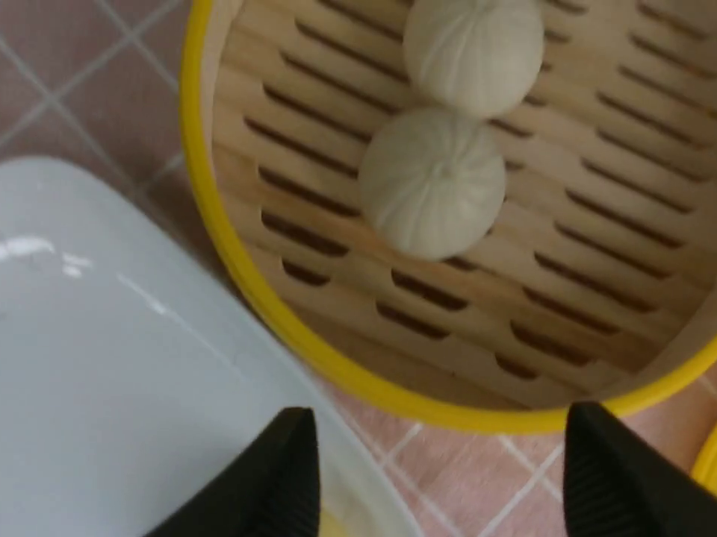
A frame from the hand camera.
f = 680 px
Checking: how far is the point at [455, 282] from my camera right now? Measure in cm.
About 26.1 cm from the camera.

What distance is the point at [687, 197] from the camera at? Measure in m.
Close to 0.268 m.

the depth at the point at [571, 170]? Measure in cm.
Close to 26.9 cm.

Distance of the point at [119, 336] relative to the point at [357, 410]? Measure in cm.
About 9.8 cm, straight-line.

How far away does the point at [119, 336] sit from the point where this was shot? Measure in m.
I'd estimate 0.274 m.

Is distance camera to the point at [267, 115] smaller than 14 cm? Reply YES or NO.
NO

